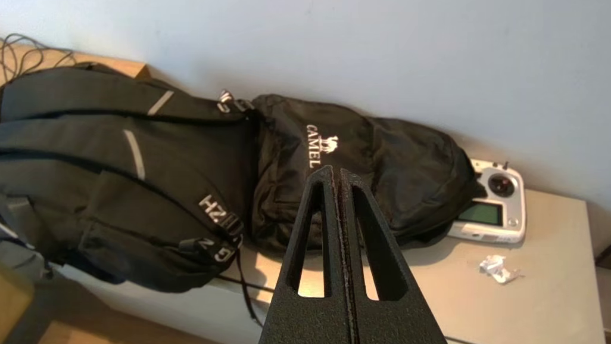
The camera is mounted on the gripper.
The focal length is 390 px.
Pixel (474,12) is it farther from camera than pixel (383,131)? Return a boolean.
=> false
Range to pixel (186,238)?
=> roughly 20.8 inches
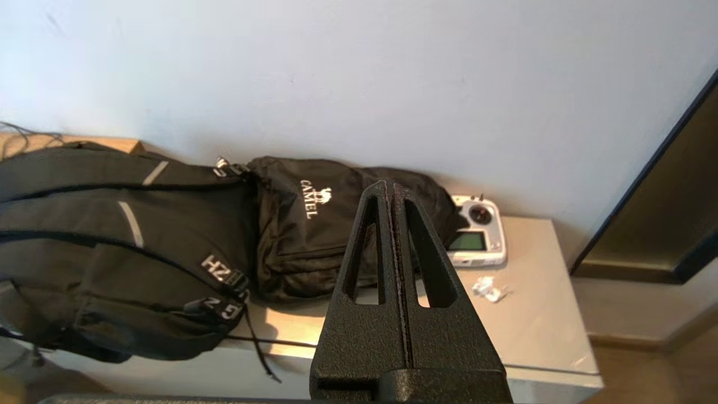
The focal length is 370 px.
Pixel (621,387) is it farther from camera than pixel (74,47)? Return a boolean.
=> true
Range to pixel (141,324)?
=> roughly 18.7 inches
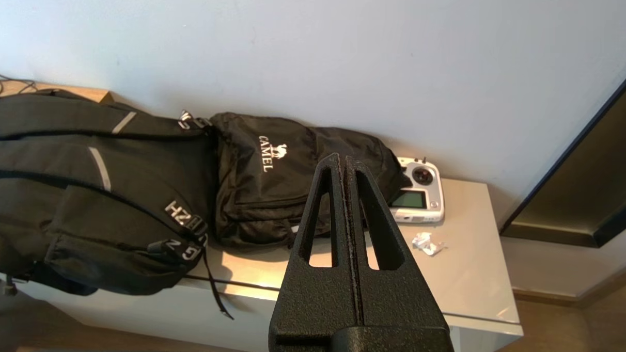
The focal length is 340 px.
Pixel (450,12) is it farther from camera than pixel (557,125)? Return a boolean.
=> false
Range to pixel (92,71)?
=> roughly 28.7 inches
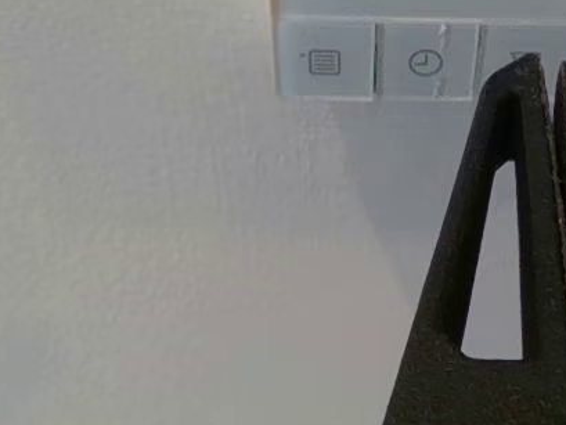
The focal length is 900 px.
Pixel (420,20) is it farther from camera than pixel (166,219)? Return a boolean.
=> false
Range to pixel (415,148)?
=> roughly 6.8 inches
